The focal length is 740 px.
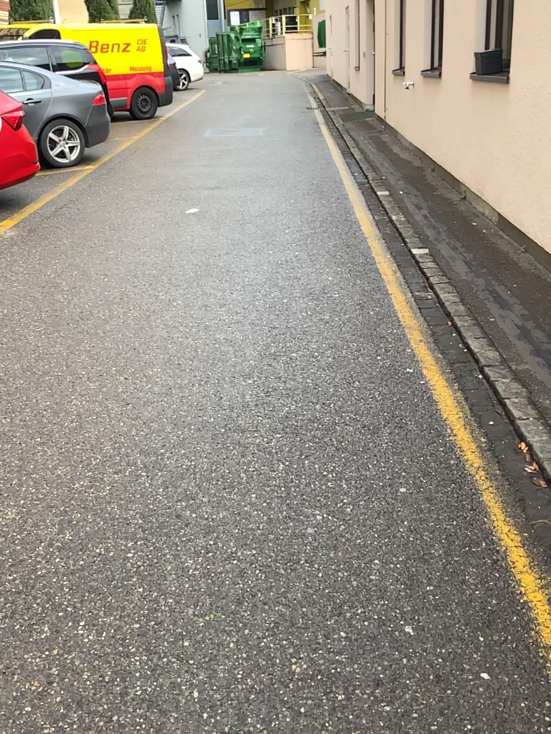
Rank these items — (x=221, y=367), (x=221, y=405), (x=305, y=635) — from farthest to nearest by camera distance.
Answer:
(x=221, y=367) > (x=221, y=405) > (x=305, y=635)

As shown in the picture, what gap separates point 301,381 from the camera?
3.58 meters

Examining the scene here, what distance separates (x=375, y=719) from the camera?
1.83 meters

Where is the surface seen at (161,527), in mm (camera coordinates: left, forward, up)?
(386, 2541, -546)

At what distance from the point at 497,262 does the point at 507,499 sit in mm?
2700

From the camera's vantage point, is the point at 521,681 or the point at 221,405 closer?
the point at 521,681

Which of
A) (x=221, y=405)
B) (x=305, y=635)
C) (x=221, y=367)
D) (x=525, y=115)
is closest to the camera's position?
(x=305, y=635)

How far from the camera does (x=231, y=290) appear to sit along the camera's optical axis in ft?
15.6

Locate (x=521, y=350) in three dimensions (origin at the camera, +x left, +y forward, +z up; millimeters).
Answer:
(-1232, 3726, 87)

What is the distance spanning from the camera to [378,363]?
12.3 feet

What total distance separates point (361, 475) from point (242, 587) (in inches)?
29.4

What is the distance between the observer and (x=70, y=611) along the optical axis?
2174mm

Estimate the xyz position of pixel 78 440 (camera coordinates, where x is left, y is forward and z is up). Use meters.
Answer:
(0.82, 3.09, -0.30)

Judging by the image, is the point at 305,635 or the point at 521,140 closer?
the point at 305,635

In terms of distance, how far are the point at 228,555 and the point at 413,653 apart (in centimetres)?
67

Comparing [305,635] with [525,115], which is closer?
[305,635]

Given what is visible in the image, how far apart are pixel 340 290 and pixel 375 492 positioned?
7.20 ft

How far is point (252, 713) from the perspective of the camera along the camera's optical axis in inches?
72.8

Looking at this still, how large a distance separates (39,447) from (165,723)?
4.92 feet

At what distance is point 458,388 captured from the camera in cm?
349

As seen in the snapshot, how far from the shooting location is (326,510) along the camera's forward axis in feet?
8.63

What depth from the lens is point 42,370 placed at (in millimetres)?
3753

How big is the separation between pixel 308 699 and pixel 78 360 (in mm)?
2431
